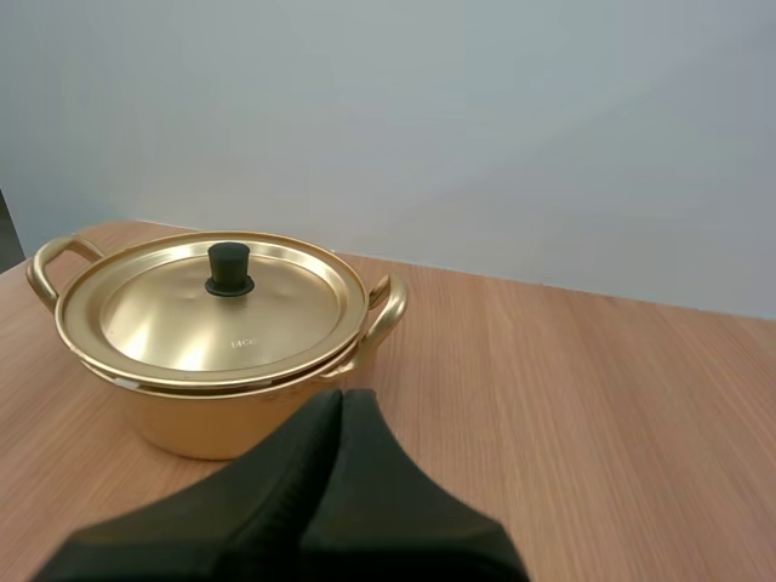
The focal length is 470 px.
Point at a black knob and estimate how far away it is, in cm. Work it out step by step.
Pixel: (230, 281)
Edges: (229, 243), (229, 296)
Size in the image = 296 - 243 = 53 px
Actual size ≈ 3.1 cm
Depth = focal length * actual size / size in the image = 470 * 3.1 / 53 = 27.5 cm
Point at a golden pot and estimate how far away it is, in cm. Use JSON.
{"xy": [216, 330], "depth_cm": 24.8}
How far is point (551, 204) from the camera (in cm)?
45.8
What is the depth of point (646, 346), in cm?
42.2
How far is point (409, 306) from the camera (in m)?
0.43
